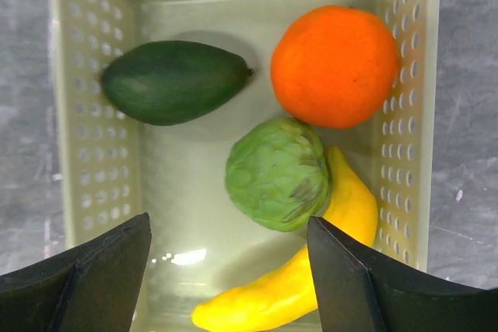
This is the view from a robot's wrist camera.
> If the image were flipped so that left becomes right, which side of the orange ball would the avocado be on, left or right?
Right
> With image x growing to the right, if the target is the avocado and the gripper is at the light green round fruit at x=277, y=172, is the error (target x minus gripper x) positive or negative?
Negative
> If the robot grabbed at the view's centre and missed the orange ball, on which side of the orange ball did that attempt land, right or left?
Left
